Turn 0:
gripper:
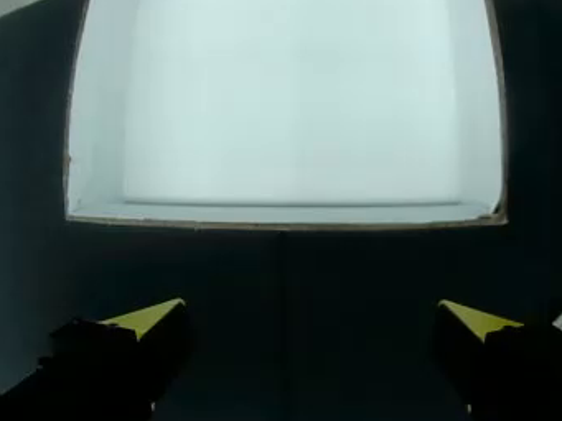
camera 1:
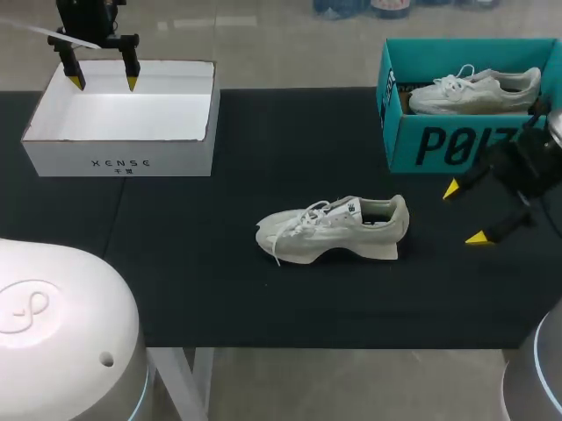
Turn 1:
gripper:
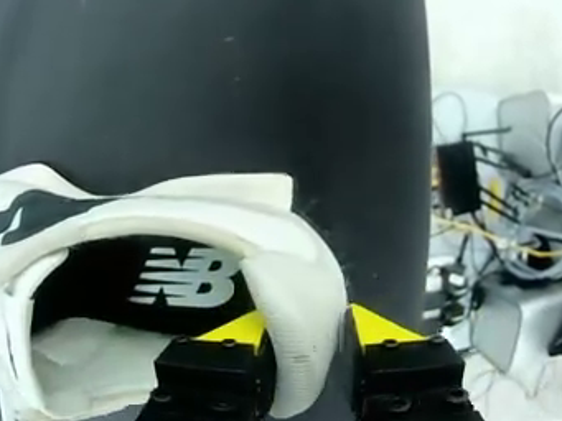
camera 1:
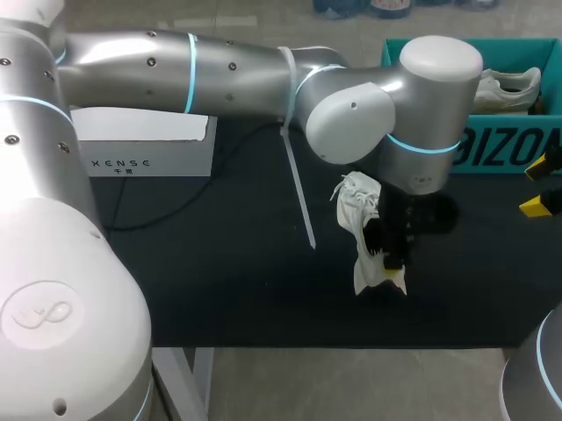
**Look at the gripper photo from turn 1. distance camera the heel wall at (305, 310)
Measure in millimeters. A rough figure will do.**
About 101 mm

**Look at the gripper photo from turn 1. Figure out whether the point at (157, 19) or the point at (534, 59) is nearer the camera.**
The point at (157, 19)

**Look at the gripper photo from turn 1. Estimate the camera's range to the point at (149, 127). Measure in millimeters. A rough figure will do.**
About 185 mm

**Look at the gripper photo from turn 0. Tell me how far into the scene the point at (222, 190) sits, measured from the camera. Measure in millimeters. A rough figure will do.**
About 358 mm

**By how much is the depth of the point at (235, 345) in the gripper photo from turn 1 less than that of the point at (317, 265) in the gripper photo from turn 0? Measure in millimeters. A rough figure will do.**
266 mm

